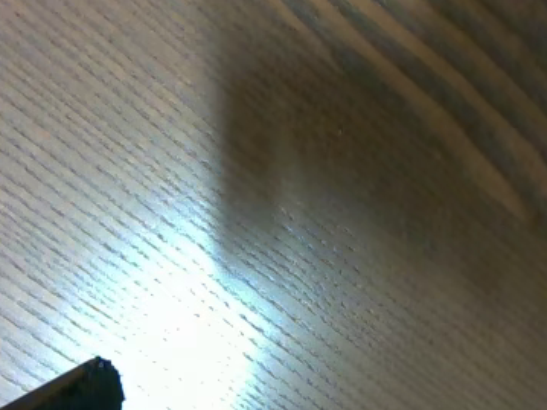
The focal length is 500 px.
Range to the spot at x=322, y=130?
about 15.2 cm
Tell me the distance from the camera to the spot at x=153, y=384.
about 17.0 cm
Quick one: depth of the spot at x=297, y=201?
about 15.6 cm
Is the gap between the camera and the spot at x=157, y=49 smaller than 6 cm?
no
